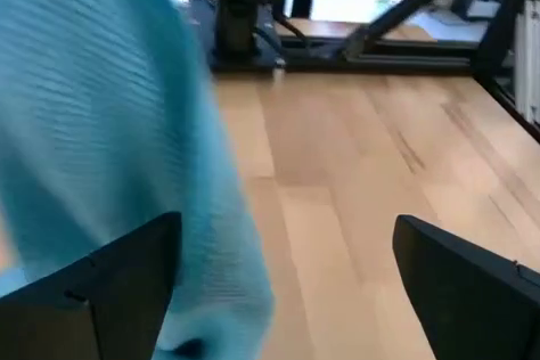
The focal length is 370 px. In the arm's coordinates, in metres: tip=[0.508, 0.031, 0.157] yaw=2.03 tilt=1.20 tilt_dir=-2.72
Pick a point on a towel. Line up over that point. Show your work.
Towel: at (107, 129)
Going straight down, the gripper lands: below the picture
Error right in the picture ≈ -0.051 m
Error up in the picture ≈ 0.009 m
Picture right, in the arm's axes = (cos(yaw), sin(yaw)) = (cos(2.03), sin(2.03)) = (-0.443, 0.896)
Picture up, in the arm's axes = (-sin(yaw), cos(yaw)) = (-0.896, -0.443)
Move = error right * picture right + error up * picture up = -0.051 * (-0.443, 0.896) + 0.009 * (-0.896, -0.443) = (0.015, -0.050) m
Goal = tip + move = (0.508, 0.031) + (0.015, -0.050) = (0.523, -0.019) m
Length of the move = sqrt(0.015^2 + (-0.050)^2) = 0.052 m
Lined up to begin with (within 0.02 m)? 0.052 >= 0.02, so no
